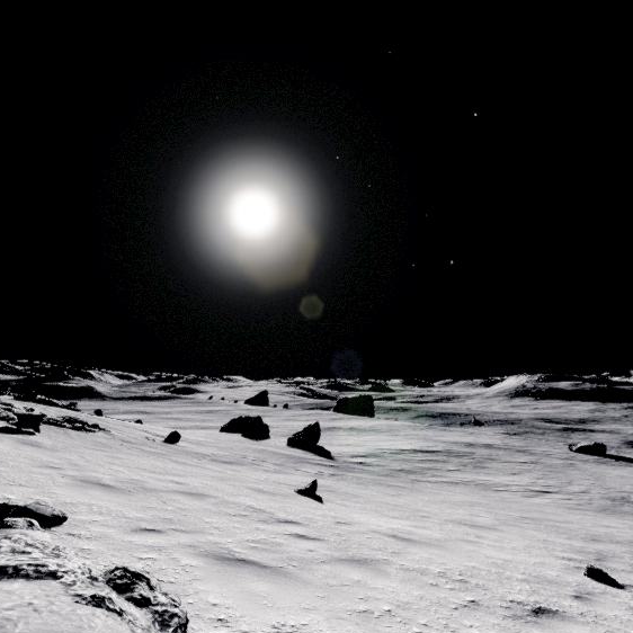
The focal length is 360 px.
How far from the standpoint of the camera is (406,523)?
8781 mm

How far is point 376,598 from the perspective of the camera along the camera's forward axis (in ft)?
11.6

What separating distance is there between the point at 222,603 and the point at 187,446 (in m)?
16.7

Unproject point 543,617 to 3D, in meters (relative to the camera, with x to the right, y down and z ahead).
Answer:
(2.51, 3.36, 3.74)

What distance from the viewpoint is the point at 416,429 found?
165 ft

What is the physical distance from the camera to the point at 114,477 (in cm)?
751

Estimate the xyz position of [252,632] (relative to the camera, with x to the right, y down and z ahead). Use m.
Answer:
(-0.45, 2.24, 2.44)

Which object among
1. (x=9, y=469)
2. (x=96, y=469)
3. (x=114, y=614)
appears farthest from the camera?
(x=96, y=469)

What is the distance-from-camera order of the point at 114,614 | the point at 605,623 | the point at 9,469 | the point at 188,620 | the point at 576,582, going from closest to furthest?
the point at 114,614 → the point at 188,620 → the point at 605,623 → the point at 576,582 → the point at 9,469

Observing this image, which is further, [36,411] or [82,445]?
[36,411]

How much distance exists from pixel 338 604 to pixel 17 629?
8.69 feet

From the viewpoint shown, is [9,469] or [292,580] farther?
[9,469]

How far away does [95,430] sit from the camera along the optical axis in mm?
14959

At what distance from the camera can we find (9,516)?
3.88m

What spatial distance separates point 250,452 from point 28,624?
20.5 metres

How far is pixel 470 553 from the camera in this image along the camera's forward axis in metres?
6.45

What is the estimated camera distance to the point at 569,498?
16354mm

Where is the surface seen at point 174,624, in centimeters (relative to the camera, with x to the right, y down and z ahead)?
(-89, 194, 218)

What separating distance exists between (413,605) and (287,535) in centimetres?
255

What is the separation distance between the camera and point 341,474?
674 inches

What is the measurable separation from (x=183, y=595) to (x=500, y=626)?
3027mm

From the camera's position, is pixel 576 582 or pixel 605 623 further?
pixel 576 582

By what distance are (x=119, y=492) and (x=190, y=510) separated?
1.34 meters
